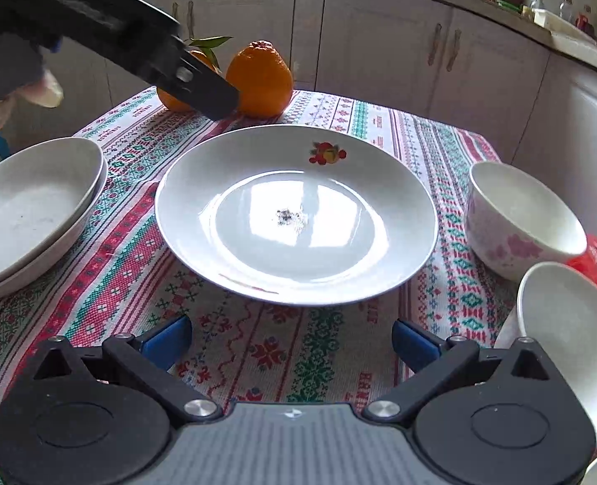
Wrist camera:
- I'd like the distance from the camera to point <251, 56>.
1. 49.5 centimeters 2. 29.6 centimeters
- 2. 29.6 centimeters
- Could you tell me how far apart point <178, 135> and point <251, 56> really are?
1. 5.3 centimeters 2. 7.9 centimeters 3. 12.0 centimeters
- 3. 12.0 centimeters
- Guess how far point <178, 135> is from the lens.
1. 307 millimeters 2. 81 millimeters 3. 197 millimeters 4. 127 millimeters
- 1. 307 millimeters
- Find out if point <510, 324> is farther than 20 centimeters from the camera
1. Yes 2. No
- 2. No
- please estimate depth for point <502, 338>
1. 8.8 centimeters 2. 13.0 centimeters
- 2. 13.0 centimeters
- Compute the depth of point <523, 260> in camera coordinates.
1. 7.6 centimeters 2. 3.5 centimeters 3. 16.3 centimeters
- 3. 16.3 centimeters
